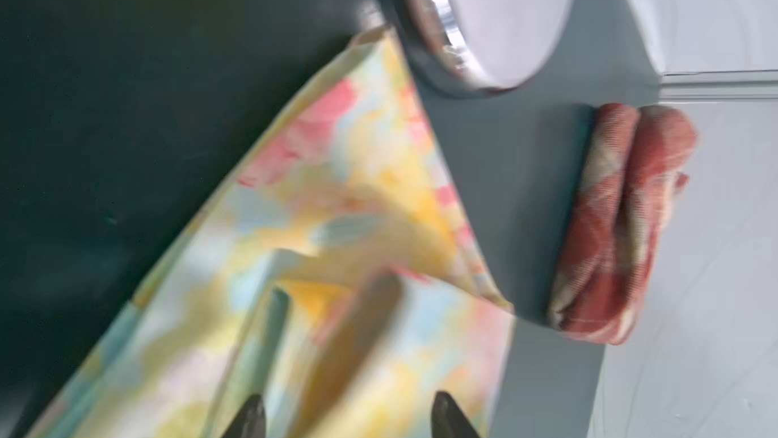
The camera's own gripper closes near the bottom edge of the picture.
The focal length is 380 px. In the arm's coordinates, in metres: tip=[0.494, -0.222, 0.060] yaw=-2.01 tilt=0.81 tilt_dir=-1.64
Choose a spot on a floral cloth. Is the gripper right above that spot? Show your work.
Floral cloth: at (339, 180)
Spot straight below the gripper: (279, 365)
Error right in the image ≈ 0.023 m
Error up in the image ≈ 0.052 m
Image right, in the arm's axes = (cos(yaw), sin(yaw)) = (cos(-2.01), sin(-2.01)) = (-0.425, -0.905)
Image up, in the arm's axes = (-sin(yaw), cos(yaw)) = (0.905, -0.425)
Move = error right × image right + error up × image up = 0.023 × (-0.425, -0.905) + 0.052 × (0.905, -0.425) = (0.037, -0.043) m
Target = tip + move = (0.494, -0.222) + (0.037, -0.043) = (0.531, -0.265) m
Length of the move = √(0.037² + (-0.043)²) = 0.057 m
Lined up (within 0.02 m)? 0.057 ≥ 0.02, so no
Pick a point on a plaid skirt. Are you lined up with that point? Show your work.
Plaid skirt: at (617, 227)
Spot straight below the gripper: (279, 365)
Error right in the image ≈ 0.316 m
Error up in the image ≈ -0.015 m, after correcting for the viewing angle (in raw pixels, the point is above the landing spot)
Image right, in the arm's axes = (cos(yaw), sin(yaw)) = (cos(-2.01), sin(-2.01)) = (-0.425, -0.905)
Image up, in the arm's axes = (-sin(yaw), cos(yaw)) = (0.905, -0.425)
Move = error right × image right + error up × image up = 0.316 × (-0.425, -0.905) + (-0.015) × (0.905, -0.425) = (-0.148, -0.280) m
Target = tip + move = (0.494, -0.222) + (-0.148, -0.280) = (0.346, -0.502) m
Length of the move = √((-0.148)² + (-0.280)²) = 0.317 m
Lined up (within 0.02 m)? 0.317 ≥ 0.02, so no
